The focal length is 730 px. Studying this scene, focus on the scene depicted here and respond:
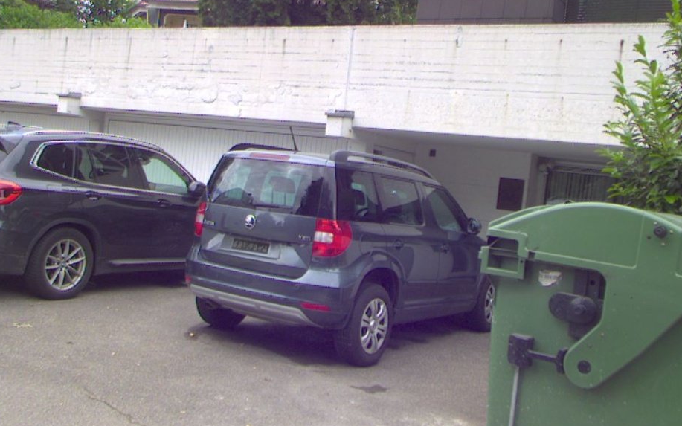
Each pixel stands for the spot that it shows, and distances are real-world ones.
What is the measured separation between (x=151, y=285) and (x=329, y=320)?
12.8 feet

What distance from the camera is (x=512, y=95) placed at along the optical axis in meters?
8.85

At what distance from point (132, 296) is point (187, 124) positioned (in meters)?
4.80

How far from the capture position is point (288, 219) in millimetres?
5746

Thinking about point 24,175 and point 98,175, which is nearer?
point 24,175

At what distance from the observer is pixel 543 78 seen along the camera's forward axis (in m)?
8.68

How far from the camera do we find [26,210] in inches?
266

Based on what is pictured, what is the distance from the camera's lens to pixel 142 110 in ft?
38.7

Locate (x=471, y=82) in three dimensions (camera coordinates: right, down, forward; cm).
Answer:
(159, -154, 908)

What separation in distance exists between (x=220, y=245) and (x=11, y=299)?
2.40m

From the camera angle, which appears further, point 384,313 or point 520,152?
point 520,152

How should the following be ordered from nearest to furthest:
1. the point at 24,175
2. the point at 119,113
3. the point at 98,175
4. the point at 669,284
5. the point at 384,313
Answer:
the point at 669,284 → the point at 384,313 → the point at 24,175 → the point at 98,175 → the point at 119,113

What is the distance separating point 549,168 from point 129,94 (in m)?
6.81

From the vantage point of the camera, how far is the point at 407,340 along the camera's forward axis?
7.26 meters

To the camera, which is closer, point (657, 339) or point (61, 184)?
point (657, 339)

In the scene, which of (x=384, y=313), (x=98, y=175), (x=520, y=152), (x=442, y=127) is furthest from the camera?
(x=520, y=152)

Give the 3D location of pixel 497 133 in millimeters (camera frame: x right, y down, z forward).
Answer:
(1889, -929, 8953)

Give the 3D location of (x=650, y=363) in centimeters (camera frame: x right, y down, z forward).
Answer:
(123, 58, 297)

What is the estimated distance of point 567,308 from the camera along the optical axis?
3.14m

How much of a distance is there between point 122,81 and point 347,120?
14.5 feet

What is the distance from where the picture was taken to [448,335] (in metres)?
7.74

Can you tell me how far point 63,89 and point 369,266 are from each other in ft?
29.6

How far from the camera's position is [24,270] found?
680 cm
